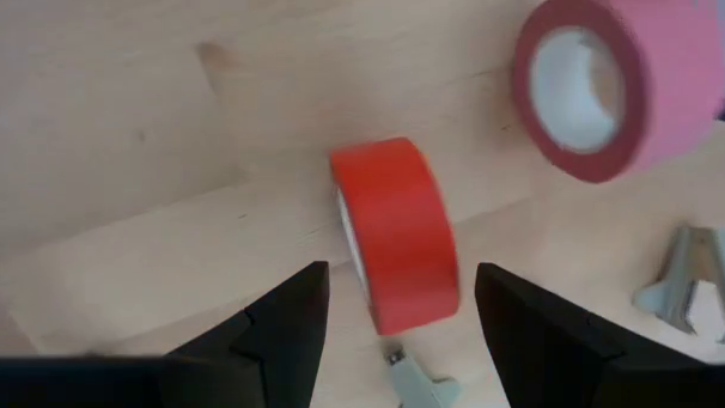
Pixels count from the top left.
How far ahead of the fingertips is the pink tape roll near column 657, row 36, measured along the gripper's pointing direction? Reply in plain English. Roughly 0.4 inches.
Test item: indicate whether the pink tape roll near column 657, row 36 is located left or right of the gripper. Reply in plain English. Right.
gap between jaw tips and the red tape roll near column 394, row 214? Reply in plain English. Close to 0.8 inches.
